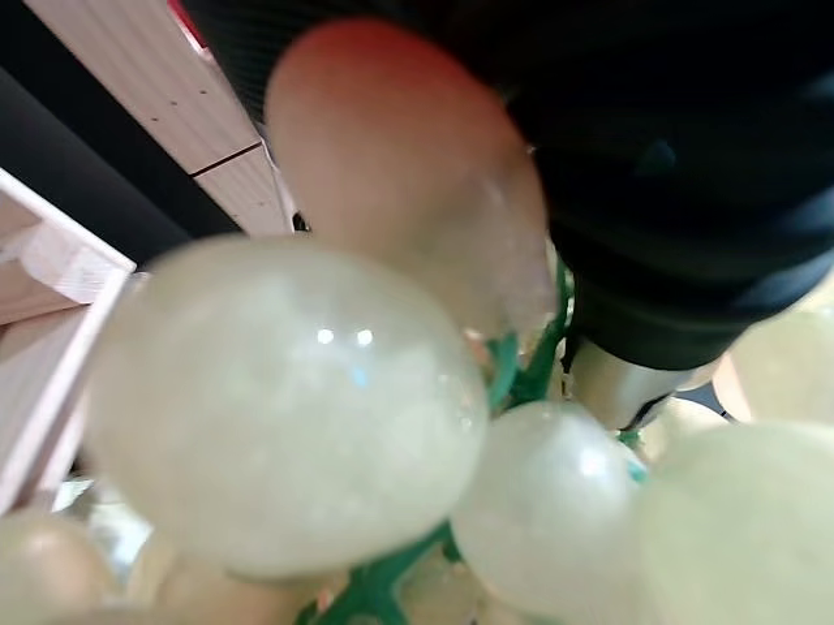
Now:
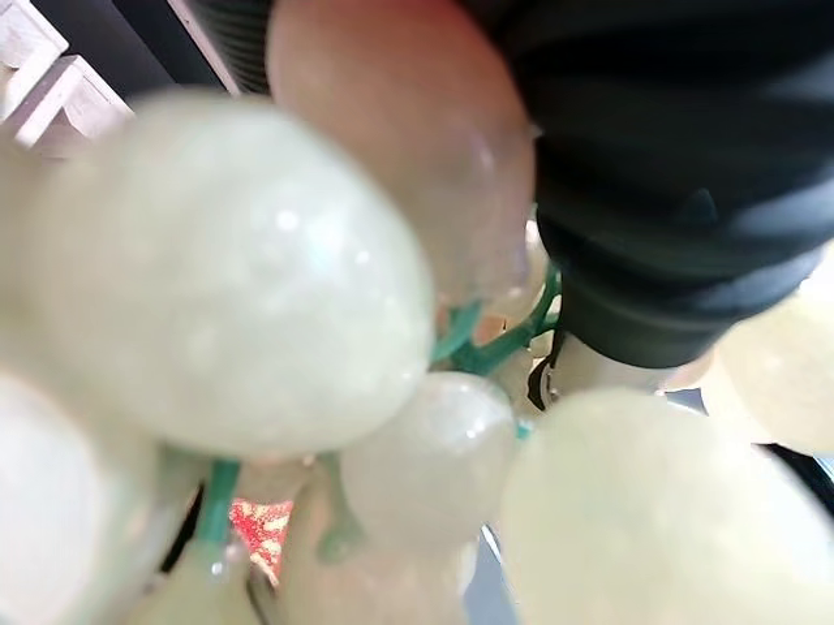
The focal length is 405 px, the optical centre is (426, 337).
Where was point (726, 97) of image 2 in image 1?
on the gripper
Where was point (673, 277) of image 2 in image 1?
on the gripper
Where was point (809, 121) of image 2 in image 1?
on the gripper
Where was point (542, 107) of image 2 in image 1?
on the gripper
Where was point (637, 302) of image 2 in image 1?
on the gripper
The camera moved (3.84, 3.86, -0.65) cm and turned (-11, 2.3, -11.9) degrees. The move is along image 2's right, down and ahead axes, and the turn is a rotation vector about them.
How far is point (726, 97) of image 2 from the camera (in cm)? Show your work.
In image 1: it moves with the camera, so can't triangulate
Depth by eye: about 4.5 cm
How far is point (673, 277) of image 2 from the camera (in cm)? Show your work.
In image 1: it moves with the camera, so can't triangulate
Depth by eye: about 6.2 cm
